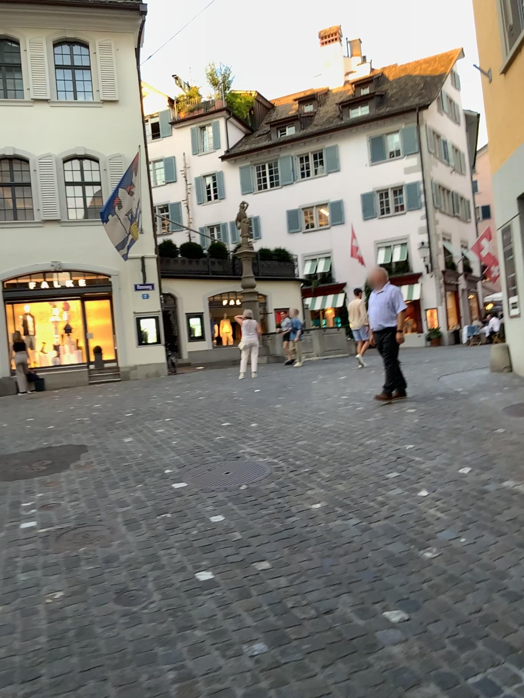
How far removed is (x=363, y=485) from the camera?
4.14 meters

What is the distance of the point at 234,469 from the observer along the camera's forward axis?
4789 millimetres

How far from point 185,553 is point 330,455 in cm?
204

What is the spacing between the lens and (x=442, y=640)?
2312 mm

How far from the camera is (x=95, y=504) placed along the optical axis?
13.5 ft

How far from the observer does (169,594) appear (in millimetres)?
2758

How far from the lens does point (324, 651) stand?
2.29m

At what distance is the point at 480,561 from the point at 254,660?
1.31 m

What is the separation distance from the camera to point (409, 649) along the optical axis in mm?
2271

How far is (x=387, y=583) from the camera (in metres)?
2.76

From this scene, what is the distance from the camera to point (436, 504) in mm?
3688

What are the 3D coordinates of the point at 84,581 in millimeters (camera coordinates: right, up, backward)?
(-888, -1208, -2936)

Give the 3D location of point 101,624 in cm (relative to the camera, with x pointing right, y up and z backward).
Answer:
(-69, -123, -253)

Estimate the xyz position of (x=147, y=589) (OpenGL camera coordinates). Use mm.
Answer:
(-549, -1199, -2818)
